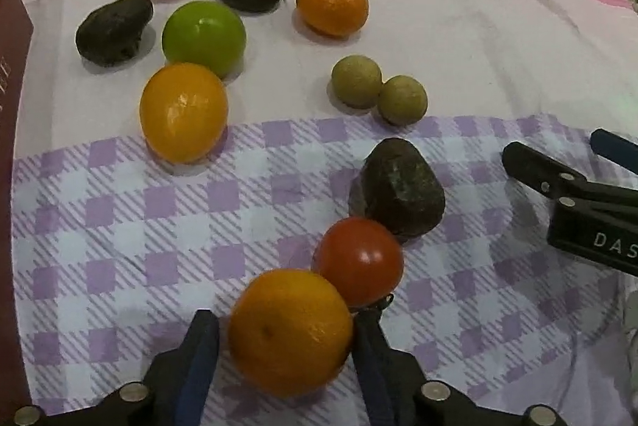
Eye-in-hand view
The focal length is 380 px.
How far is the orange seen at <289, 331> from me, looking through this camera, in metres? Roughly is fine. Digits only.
0.10
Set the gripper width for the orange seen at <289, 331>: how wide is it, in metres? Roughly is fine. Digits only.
0.04
